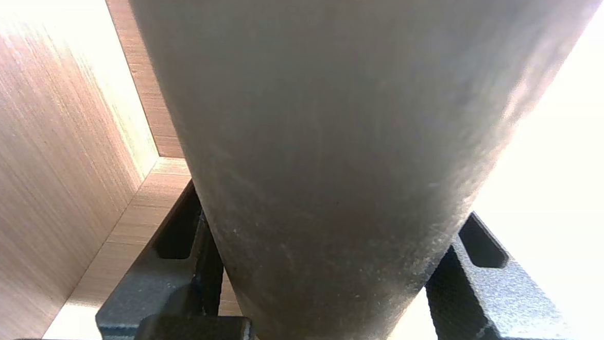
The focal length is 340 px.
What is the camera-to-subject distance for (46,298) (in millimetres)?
109

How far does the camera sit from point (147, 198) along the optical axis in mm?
160

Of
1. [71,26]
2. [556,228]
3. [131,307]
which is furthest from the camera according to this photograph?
[556,228]

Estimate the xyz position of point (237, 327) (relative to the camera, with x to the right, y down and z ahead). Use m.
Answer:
(-0.013, 0.030, 0.063)

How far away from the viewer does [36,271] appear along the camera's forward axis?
104 millimetres

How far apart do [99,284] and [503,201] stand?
195 mm

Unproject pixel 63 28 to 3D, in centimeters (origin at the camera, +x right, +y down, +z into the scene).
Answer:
(-8.0, -4.7, 11.0)

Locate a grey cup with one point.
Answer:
[323, 157]

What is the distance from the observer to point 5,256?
0.093 metres

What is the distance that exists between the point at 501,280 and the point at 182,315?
7.0 cm

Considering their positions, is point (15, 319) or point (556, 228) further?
point (556, 228)

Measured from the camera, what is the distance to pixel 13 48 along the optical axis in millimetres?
92

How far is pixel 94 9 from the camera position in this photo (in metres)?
0.124

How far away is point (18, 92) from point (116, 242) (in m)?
0.073

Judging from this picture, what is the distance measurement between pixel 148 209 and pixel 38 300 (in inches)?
2.32

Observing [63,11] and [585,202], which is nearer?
[63,11]

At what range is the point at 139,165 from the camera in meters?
0.163

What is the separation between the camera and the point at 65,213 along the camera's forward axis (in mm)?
115
